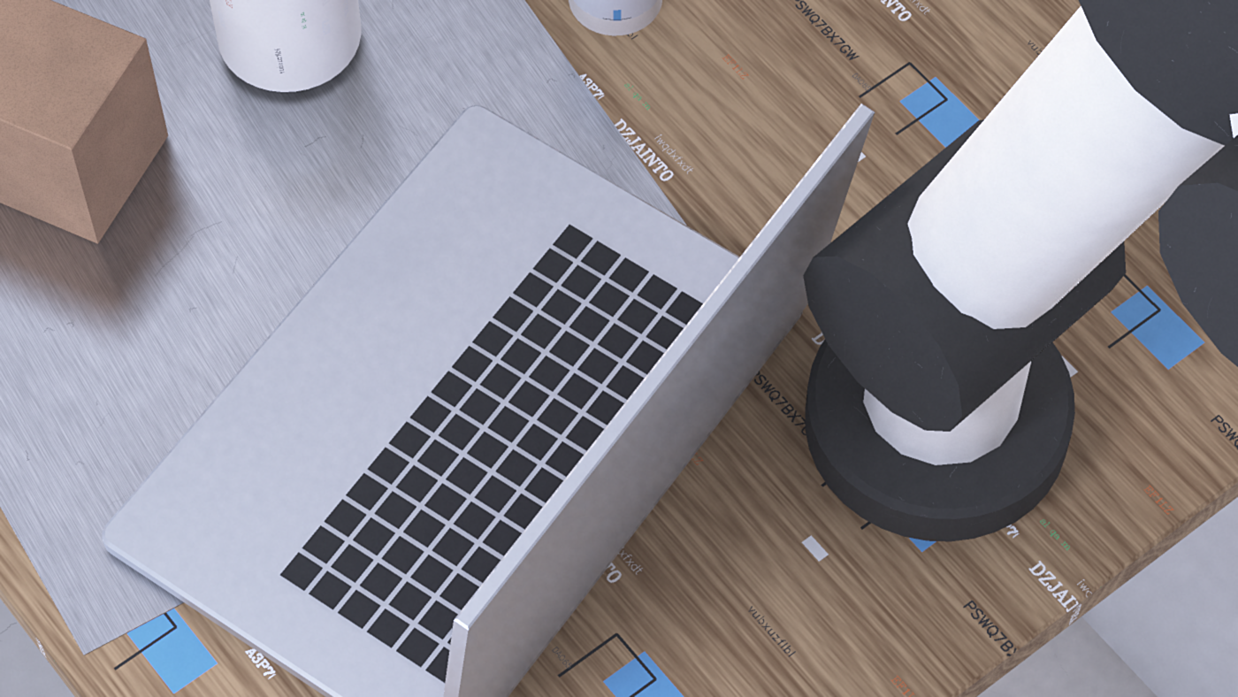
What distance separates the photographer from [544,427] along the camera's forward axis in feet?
5.49

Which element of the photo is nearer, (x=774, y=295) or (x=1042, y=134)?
(x=1042, y=134)

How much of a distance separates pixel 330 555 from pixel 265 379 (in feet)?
0.37

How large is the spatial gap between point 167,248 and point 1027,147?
592 millimetres

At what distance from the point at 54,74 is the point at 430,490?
305 millimetres

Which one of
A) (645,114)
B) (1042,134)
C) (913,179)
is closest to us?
(1042,134)

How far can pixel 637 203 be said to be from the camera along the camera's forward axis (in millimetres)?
1744

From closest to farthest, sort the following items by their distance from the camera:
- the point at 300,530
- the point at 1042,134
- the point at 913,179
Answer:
1. the point at 1042,134
2. the point at 913,179
3. the point at 300,530

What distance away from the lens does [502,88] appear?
179.7 cm

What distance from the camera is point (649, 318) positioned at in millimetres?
1706

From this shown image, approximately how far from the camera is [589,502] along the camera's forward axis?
1475 millimetres

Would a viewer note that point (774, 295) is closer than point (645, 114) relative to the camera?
Yes

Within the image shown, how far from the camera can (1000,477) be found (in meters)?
1.64

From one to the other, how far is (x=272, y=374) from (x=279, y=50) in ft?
0.63

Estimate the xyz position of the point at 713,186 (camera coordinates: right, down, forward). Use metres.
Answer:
(0.053, -0.092, 1.765)

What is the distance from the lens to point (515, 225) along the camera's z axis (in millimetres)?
1737

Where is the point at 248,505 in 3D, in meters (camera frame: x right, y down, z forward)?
(-0.197, 0.083, 1.651)

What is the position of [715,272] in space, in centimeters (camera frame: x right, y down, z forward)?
(5.4, -4.2, 172.2)

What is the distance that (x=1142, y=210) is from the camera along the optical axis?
1.34m

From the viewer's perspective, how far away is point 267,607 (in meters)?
1.62

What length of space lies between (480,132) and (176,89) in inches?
7.14

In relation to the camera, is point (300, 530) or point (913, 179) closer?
point (913, 179)

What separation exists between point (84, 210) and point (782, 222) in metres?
0.43
